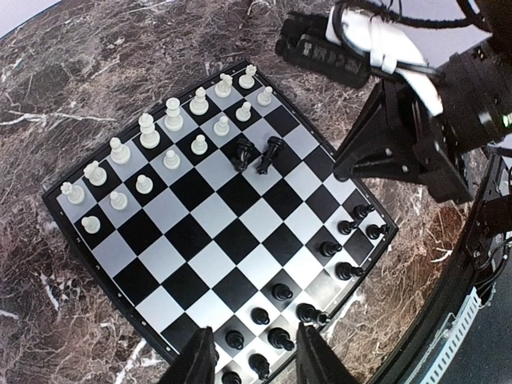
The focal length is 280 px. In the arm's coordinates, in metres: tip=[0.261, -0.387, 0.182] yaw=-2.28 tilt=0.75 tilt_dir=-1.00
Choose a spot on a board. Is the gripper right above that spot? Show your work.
Board: at (196, 252)
Going straight down, the gripper lands at: (211, 301)
Offset right in the picture ≈ -0.014 m
Offset up in the picture ≈ 0.044 m
Picture right, in the arm's axes = (cos(yaw), sin(yaw)) = (cos(-2.28), sin(-2.28)) = (-0.651, -0.759)
Picture up, in the arm's axes = (-sin(yaw), cos(yaw)) = (0.759, -0.651)
Move = offset right × picture right + offset up × picture up = -0.014 × (-0.651, -0.759) + 0.044 × (0.759, -0.651) = (0.043, -0.018) m
Goal = tip + move = (0.261, -0.387) + (0.043, -0.018) = (0.304, -0.405) m
Distance to move = √(0.043² + (-0.018)²) = 0.047 m
Lined up (within 0.02 m)? 0.047 ≥ 0.02, so no
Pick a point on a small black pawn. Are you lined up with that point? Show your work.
Small black pawn: at (346, 271)
Going straight down, the gripper lands at: (211, 301)
Offset right in the picture ≈ 0.132 m
Offset up in the picture ≈ 0.023 m
Picture right, in the arm's axes = (cos(yaw), sin(yaw)) = (cos(-2.28), sin(-2.28)) = (-0.651, -0.759)
Picture up, in the arm's axes = (-sin(yaw), cos(yaw)) = (0.759, -0.651)
Move = offset right × picture right + offset up × picture up = 0.132 × (-0.651, -0.759) + 0.023 × (0.759, -0.651) = (-0.068, -0.115) m
Goal = tip + move = (0.261, -0.387) + (-0.068, -0.115) = (0.193, -0.502) m
Distance to move = √((-0.068)² + (-0.115)²) = 0.134 m
Lined up (within 0.02 m)? 0.134 ≥ 0.02, so no
